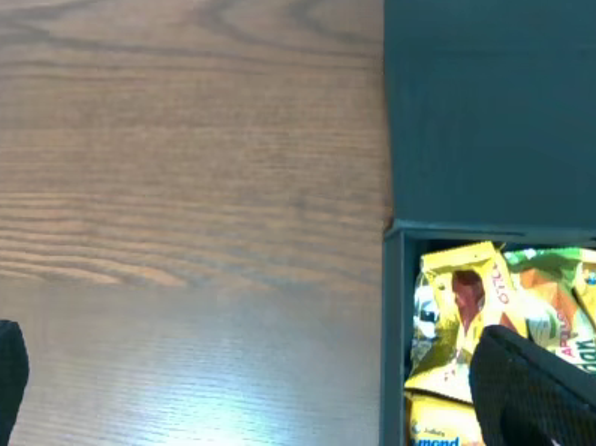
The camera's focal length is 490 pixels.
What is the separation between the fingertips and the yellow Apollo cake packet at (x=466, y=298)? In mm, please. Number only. 285
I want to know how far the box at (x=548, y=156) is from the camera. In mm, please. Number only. 332
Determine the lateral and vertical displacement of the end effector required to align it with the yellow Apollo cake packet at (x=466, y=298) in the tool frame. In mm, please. 152 to the right / 148 down
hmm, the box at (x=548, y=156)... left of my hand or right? right
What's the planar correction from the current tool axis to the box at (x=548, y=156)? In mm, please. 209 to the right / 61 down
